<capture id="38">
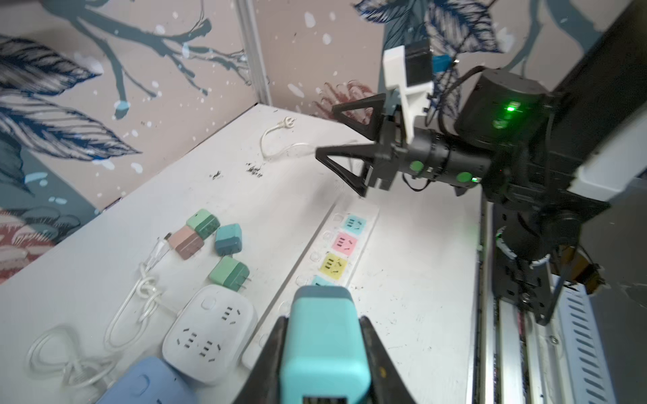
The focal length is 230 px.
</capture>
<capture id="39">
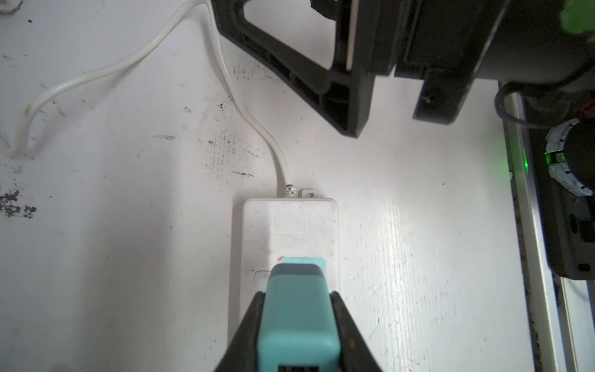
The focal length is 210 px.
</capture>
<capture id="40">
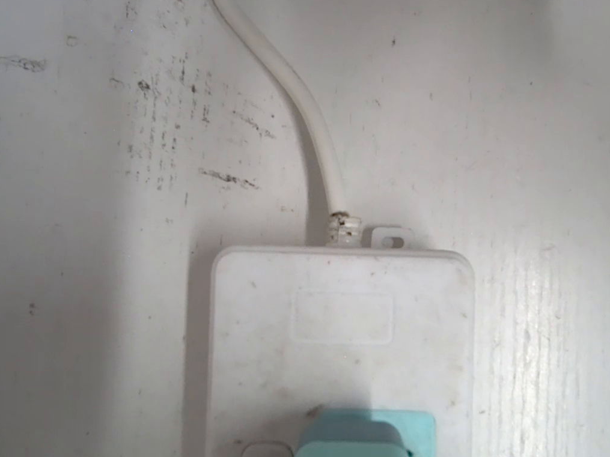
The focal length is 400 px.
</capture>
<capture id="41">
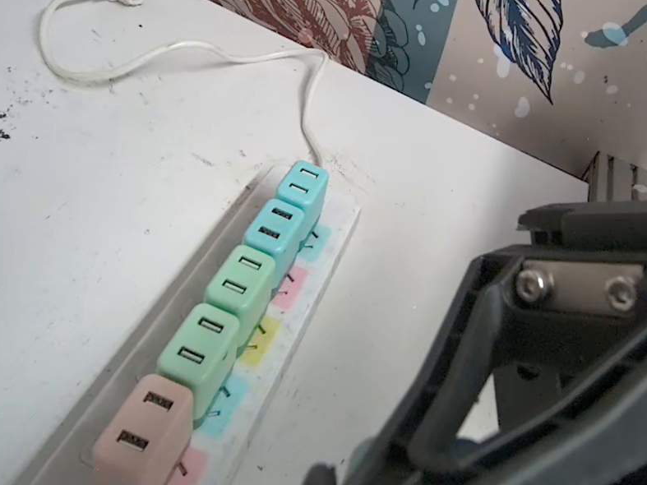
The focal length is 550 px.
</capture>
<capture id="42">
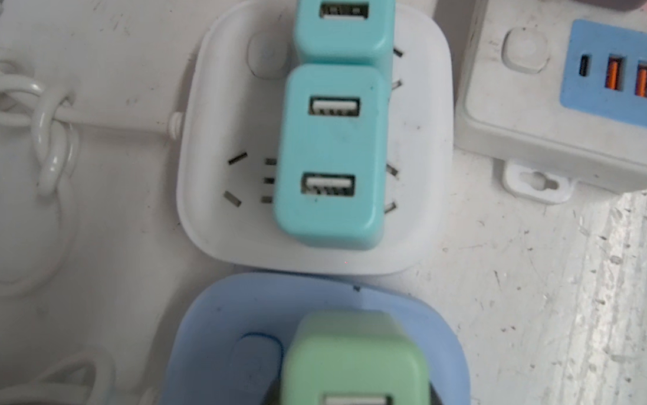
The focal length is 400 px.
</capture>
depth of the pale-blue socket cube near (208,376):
13.5 cm
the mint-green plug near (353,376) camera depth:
7.4 cm
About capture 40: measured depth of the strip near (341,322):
11.6 cm
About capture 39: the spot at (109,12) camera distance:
22.5 cm
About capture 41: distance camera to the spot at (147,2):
62.7 cm
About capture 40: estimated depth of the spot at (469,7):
15.2 cm
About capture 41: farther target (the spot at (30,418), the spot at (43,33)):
the spot at (43,33)
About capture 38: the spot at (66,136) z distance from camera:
43.6 cm
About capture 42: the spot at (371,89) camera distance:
9.5 cm
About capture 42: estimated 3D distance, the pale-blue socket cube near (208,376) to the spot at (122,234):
7.6 cm
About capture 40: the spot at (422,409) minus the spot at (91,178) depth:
-4.7 cm
